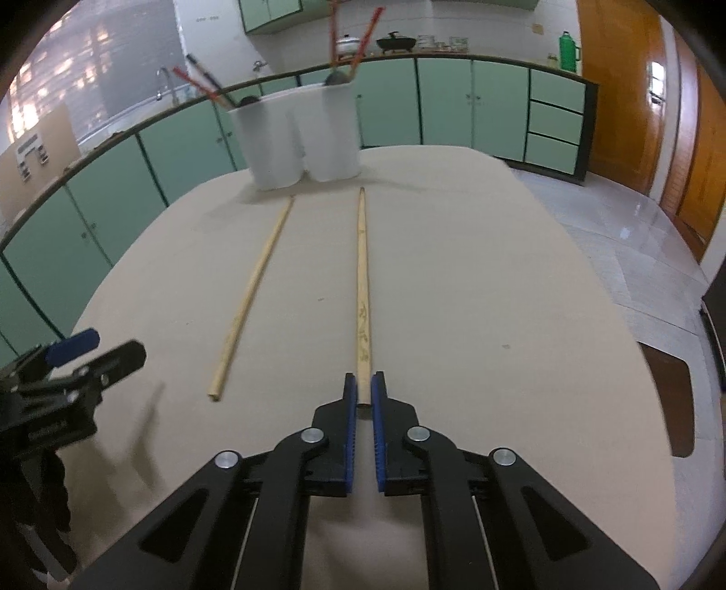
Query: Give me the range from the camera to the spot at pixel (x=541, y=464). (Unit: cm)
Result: 9.3
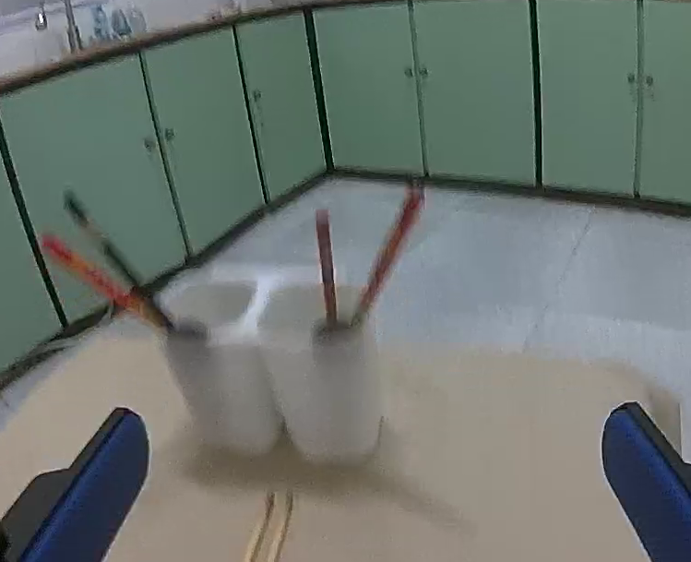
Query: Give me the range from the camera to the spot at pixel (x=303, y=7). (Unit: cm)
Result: 213.4
